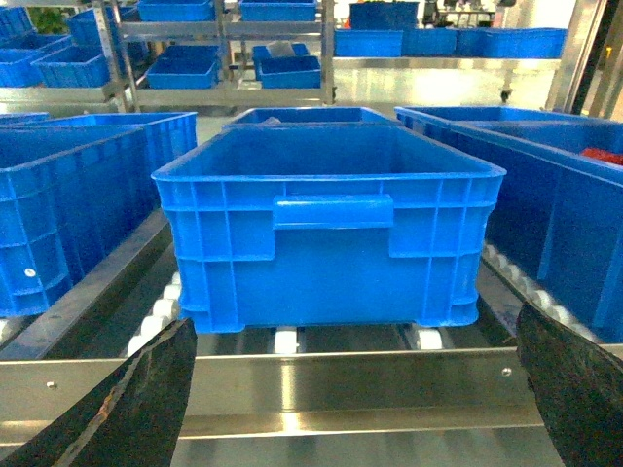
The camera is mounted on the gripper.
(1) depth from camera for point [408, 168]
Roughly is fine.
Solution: The distance between the lens and point [408, 168] is 65 cm.
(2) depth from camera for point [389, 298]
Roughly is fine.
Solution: The distance between the lens and point [389, 298] is 39 cm.
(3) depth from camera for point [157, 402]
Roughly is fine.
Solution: The distance between the lens and point [157, 402] is 8 cm.
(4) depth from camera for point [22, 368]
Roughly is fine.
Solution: The distance between the lens and point [22, 368] is 33 cm.
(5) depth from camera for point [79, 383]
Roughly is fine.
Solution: The distance between the lens and point [79, 383] is 34 cm.
